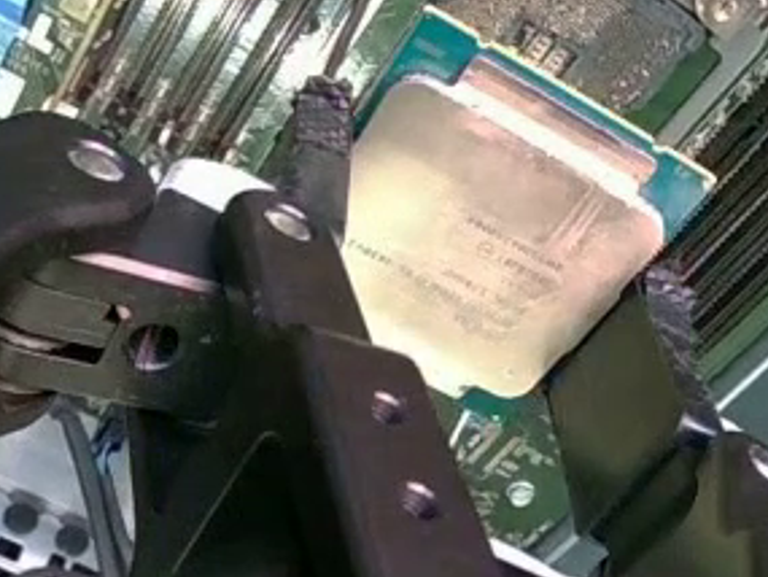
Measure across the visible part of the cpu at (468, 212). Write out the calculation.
Actual size ≈ 4.3 cm
Edges: (355, 138), (609, 305)
Size in the image = √((609 - 355)² + (305 - 138)²) = 304 px
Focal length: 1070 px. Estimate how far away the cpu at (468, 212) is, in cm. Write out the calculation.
Distance from the camera = focal length × actual size / size in the image = 1070 × 4.3 / 304 = 15.1 cm
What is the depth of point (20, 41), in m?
0.227
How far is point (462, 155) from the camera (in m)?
0.137
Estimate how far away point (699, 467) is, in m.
0.122
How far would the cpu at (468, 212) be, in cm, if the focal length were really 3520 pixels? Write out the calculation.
Distance from the camera = focal length × actual size / size in the image = 3520 × 4.3 / 304 = 49.8 cm
